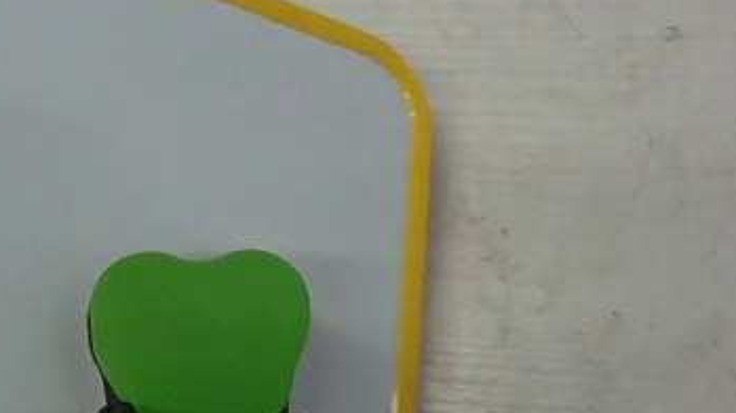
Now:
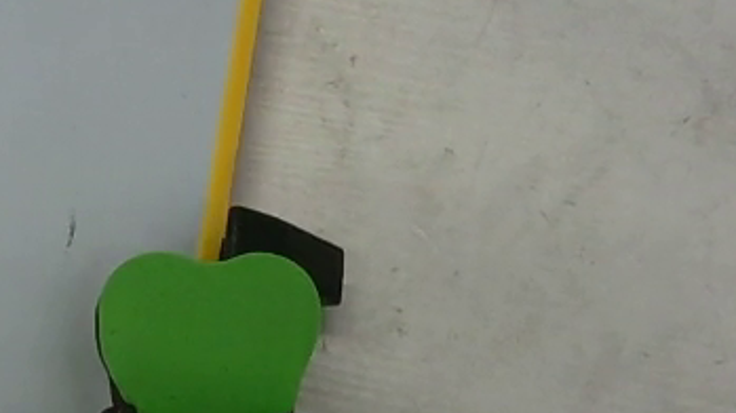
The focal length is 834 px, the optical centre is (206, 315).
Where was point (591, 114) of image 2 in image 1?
out of view
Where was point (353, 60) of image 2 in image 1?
[505, 231]
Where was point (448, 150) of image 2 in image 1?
[616, 314]
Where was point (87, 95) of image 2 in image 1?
hidden
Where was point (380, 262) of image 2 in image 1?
out of view
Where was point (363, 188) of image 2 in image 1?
[530, 364]
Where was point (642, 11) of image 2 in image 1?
out of view
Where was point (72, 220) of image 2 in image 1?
out of view
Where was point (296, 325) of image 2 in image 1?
moved
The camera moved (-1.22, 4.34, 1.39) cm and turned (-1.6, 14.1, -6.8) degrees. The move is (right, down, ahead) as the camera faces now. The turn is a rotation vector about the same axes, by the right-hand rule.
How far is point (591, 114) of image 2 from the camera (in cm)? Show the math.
Match in image 1: out of view, so can't triangulate
Depth by eye ≈ 20.5 cm
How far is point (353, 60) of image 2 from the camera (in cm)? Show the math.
Match in image 1: (505, 231)
Lens distortion: small
Without the rotation = (505, 231) rotated by (1.6, -14.1, 6.8) degrees = (298, 235)
Disparity in y = 235 - 60 = 175 px
Pixels from centre = 235 - 315 = -80 px
Depth = (focal length · move down - pixels from centre · move ahead) / disparity = (834 · 4.34 - (-80) · 1.39) / 175 = (3619.56 - (-111.2)) / 175 = 3730.76 / 175 = 21.3 cm
